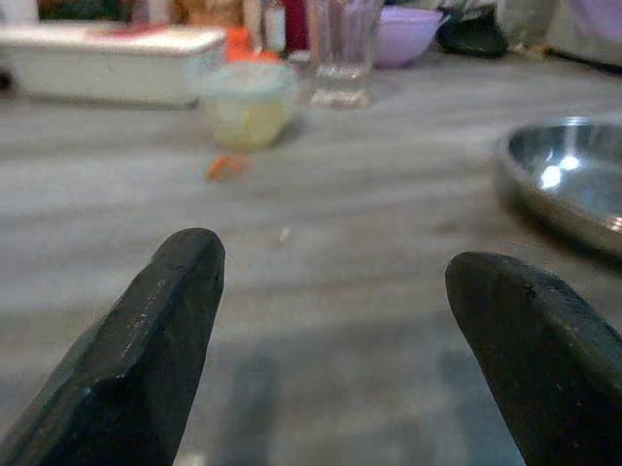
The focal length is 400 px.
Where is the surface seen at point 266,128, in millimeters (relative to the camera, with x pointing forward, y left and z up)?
(296, 35, 77)

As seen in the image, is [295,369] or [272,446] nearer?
[272,446]

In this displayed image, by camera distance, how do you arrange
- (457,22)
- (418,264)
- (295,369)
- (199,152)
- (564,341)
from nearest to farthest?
(564,341) → (295,369) → (418,264) → (199,152) → (457,22)

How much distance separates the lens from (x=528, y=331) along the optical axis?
7.2 centimetres

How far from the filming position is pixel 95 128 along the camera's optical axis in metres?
0.337

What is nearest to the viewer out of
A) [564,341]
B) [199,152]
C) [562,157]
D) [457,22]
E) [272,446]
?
[564,341]

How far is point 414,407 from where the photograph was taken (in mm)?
128

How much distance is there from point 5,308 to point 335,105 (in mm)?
316

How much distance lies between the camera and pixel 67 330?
0.498 ft

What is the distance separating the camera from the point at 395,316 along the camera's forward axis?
0.160 metres

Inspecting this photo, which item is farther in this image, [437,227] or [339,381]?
[437,227]

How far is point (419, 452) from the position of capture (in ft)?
0.382

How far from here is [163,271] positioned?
0.250 feet

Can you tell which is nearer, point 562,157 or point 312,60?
point 562,157

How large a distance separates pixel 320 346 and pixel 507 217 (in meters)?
0.139

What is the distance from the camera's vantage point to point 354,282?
0.177 metres

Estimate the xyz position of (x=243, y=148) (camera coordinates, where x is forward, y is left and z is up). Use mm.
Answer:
(301, 54, 64)

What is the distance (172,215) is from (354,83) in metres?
0.243

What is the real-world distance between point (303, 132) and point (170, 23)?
1.299ft

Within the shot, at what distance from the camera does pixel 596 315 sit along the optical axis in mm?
67

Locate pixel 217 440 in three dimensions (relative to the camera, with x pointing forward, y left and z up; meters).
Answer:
(0.118, 0.029, -0.063)

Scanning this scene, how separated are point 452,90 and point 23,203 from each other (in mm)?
421

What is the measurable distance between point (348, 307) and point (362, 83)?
0.289 metres
